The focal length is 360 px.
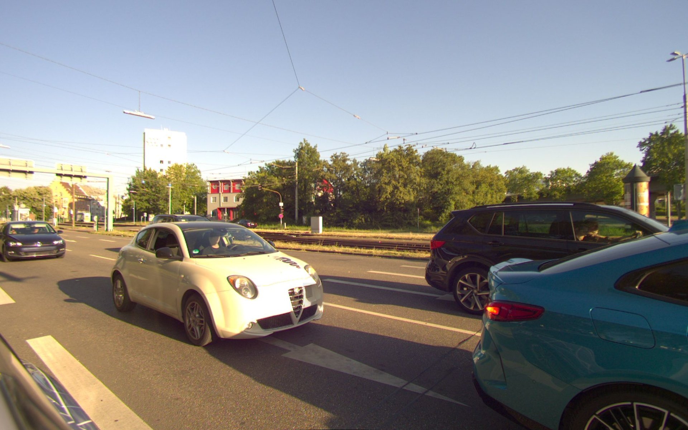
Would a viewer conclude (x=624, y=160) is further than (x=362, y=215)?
Yes

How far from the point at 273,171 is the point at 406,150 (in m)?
35.4

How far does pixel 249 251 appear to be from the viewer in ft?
16.2

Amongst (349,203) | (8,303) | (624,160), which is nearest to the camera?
(8,303)

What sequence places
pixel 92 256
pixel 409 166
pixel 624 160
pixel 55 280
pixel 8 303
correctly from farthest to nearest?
1. pixel 624 160
2. pixel 409 166
3. pixel 92 256
4. pixel 55 280
5. pixel 8 303

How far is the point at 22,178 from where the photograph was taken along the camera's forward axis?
33.2 metres

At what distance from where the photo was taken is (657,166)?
58172 mm

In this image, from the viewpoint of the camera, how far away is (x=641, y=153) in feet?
192

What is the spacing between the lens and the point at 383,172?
46.8 m

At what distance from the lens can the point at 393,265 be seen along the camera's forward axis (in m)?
11.4

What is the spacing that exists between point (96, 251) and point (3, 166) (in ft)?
77.6

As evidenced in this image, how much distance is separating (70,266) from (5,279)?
236 centimetres

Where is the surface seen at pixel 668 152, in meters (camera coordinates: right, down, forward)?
(52.56, -9.54, 56.94)

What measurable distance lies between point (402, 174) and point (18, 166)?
40280mm

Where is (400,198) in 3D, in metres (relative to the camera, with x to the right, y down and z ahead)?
(7.77, -1.88, 45.27)

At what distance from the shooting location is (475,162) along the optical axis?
261ft

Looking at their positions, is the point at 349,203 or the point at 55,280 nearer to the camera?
the point at 55,280

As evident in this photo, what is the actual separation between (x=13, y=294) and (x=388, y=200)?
1629 inches

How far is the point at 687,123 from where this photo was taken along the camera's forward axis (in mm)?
28321

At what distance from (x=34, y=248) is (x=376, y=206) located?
140 feet

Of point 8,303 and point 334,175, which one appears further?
point 334,175

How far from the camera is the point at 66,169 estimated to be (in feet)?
117

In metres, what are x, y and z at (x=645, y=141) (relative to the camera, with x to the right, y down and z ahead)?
(50.44, -11.64, 58.72)
